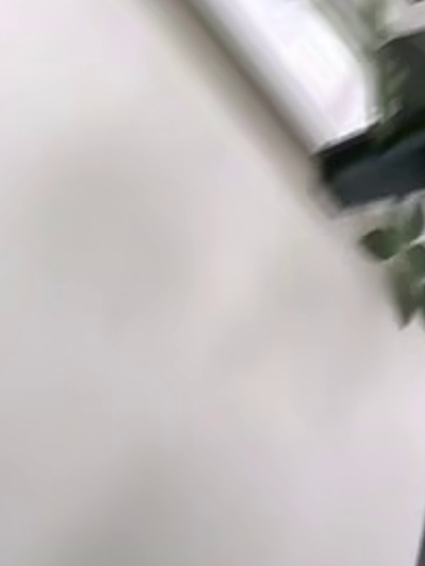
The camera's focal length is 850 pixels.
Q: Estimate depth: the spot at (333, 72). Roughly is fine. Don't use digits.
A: Seventy-five centimetres
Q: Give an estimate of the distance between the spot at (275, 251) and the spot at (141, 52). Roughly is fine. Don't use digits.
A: Sixteen centimetres
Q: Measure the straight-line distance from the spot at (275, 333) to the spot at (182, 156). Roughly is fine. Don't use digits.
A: Thirteen centimetres
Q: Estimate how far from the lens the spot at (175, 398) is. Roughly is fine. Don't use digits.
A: Forty-eight centimetres
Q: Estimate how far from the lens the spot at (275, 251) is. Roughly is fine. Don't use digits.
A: Sixty centimetres
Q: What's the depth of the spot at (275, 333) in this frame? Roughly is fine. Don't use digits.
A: Fifty-seven centimetres
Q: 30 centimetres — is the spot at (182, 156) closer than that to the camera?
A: No
